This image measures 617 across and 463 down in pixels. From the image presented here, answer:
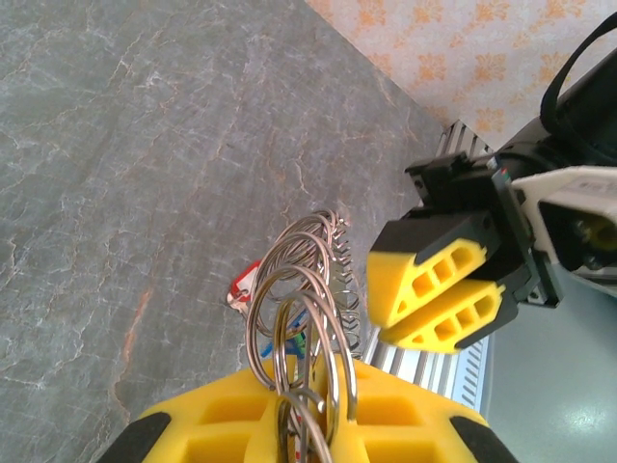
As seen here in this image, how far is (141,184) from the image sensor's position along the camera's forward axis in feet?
1.079

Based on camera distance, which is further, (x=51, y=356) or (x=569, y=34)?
(x=569, y=34)

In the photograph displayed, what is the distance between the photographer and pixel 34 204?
27.9 cm

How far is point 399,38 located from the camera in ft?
2.130

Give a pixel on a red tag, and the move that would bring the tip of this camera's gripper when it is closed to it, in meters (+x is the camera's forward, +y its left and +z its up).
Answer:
(242, 286), offset (0.237, 0.055, -0.013)

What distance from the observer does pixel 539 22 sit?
0.558 metres

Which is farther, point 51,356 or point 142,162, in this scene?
point 142,162

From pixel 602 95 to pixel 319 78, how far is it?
0.394m

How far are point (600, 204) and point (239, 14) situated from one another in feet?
1.661

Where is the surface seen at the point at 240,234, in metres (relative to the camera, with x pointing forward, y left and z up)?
(0.357, 0.059, -0.002)

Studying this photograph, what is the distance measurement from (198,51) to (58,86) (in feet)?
0.538

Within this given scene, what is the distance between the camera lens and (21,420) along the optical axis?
0.224 m

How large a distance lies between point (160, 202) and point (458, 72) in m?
0.560

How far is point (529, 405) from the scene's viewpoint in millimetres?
454

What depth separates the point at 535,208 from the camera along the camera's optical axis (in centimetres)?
18.9

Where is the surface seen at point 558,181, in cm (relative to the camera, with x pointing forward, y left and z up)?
(17.1, -11.6, 2.3)

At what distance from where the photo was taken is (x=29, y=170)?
288mm

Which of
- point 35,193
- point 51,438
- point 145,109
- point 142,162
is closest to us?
point 51,438
